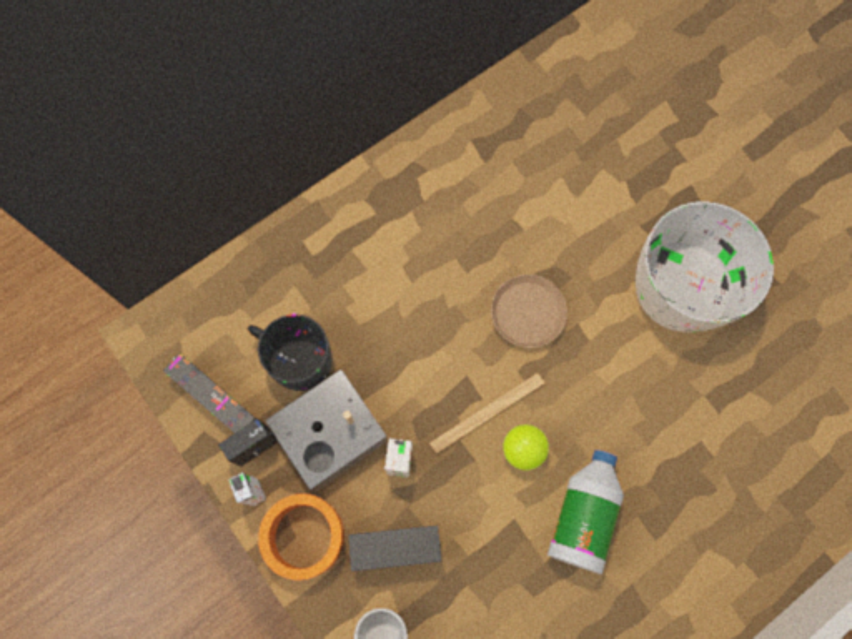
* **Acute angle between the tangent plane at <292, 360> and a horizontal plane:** 0°
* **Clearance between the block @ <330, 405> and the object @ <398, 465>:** 0.9 cm
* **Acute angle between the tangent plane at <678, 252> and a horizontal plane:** 2°
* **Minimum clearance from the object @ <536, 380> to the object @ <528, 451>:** 3.2 cm
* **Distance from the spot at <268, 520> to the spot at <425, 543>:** 19.1 cm
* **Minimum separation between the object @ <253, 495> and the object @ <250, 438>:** 2.4 cm
